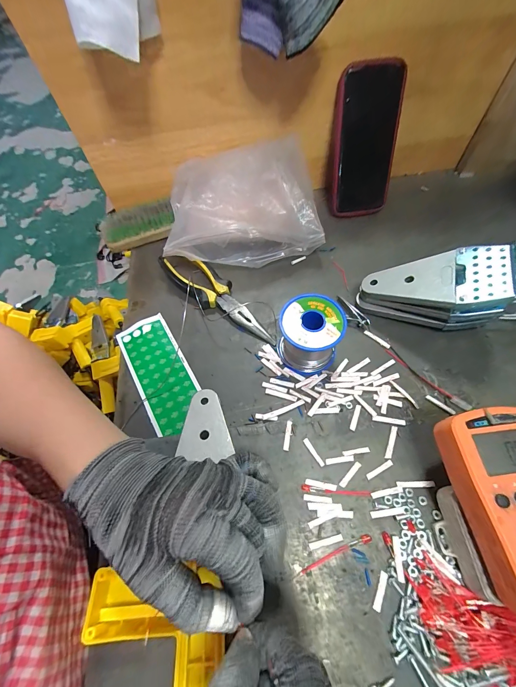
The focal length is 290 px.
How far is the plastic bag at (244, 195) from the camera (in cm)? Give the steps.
Edge pixels: (166, 241), (325, 240)
Real span parallel to the image plane ≈ 22.2 cm
Span in the image = √((325 - 166)² + (241 - 240)²) = 159 px
Distance from the camera = focal length · real span / span in the image = 290 · 22.2 / 159 = 40.5 cm
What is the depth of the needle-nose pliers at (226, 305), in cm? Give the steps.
Edge pixels: (161, 256), (275, 343)
Real span parallel to the image plane ≈ 18.1 cm
Span in the image = √((275 - 161)² + (343 - 256)²) = 143 px
Distance from the camera = focal length · real span / span in the image = 290 · 18.1 / 143 = 36.7 cm
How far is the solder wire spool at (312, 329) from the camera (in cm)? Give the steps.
Edge pixels: (311, 293), (311, 375)
Real span parallel to the image plane ≈ 8.8 cm
Span in the image = 375 - 293 = 82 px
Distance from the camera = focal length · real span / span in the image = 290 · 8.8 / 82 = 31.1 cm
